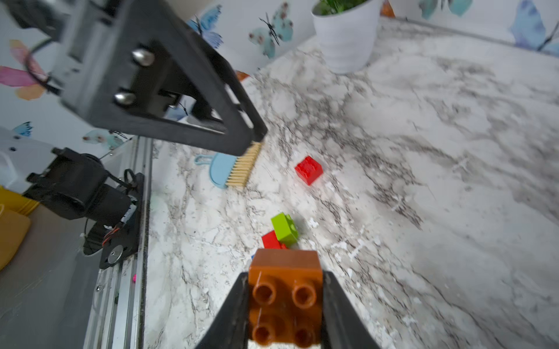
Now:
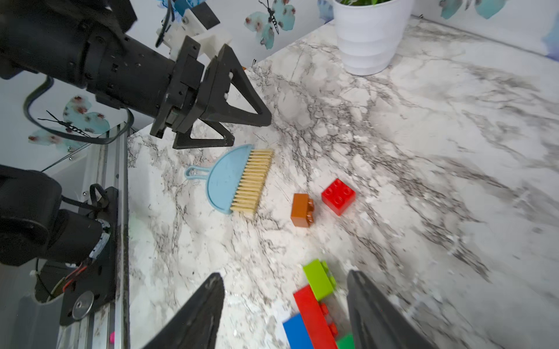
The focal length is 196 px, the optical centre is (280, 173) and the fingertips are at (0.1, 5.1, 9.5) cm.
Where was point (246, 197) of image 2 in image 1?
[238, 175]
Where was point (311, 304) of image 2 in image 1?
[273, 242]
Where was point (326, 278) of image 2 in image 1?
[287, 226]
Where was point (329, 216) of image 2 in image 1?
[301, 186]
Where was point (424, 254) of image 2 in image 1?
[372, 210]
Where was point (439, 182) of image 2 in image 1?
[393, 156]
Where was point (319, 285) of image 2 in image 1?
[281, 230]
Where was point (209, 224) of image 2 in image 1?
[209, 197]
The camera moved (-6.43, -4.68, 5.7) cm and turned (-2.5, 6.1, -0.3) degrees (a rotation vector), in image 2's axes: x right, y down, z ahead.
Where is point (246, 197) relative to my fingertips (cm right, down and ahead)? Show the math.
Match in image 1: (238, 175)
Lens distortion: small
Corrected for the turn = (238, 175) rotated by (2.5, -6.1, 0.3) degrees = (216, 166)
Shift in y = 166 - 197 = -31 px
Pixels from centre = 166 - 173 = -7 px
Depth = (focal length · move down - pixels from centre · move ahead) / shift = (196 · (-4.68) - (-7) · 5.7) / (-31) = (-917.28 - (-39.9)) / (-31) = -877.38 / (-31) = 28.3 cm
Right of the camera ≈ -5.0 cm
Down from the camera ≈ 3.3 cm
From the fingertips = (right, down, depth) - fingertips = (-5.0, 3.3, 28.3) - (0.1, 5.1, 9.5) = (-5.1, -1.8, 18.8) cm
Between the fingers? no
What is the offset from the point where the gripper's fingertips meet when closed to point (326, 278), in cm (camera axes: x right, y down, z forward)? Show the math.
Match in image 1: (287, 226)
Lens distortion: small
Corrected for the turn = (287, 226) rotated by (2.5, -6.1, 0.3) degrees = (266, 217)
Shift in y = 217 - 278 = -61 px
Pixels from centre = 217 - 173 = 44 px
Depth = (focal length · move down - pixels from centre · move ahead) / shift = (196 · (-4.68) - 44 · 5.7) / (-61) = (-917.28 - 250.8) / (-61) = -1168.08 / (-61) = 19.1 cm
Right of the camera ≈ 4.4 cm
Down from the camera ≈ 9.6 cm
From the fingertips = (right, down, depth) - fingertips = (4.4, 9.6, 19.1) - (0.1, 5.1, 9.5) = (4.3, 4.5, 9.6) cm
Between the fingers? no
